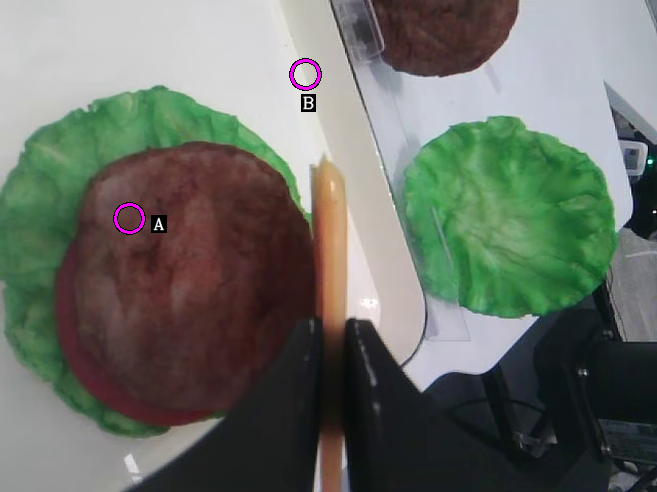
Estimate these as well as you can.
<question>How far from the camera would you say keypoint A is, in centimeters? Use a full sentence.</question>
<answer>Keypoint A lies at roughly 14.8 centimeters from the camera.</answer>
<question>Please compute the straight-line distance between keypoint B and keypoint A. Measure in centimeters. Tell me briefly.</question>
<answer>Straight-line distance, keypoint B to keypoint A: 14.4 centimeters.</answer>
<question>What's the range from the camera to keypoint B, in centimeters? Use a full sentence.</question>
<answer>The camera sees keypoint B at a depth of 26.1 centimeters.</answer>
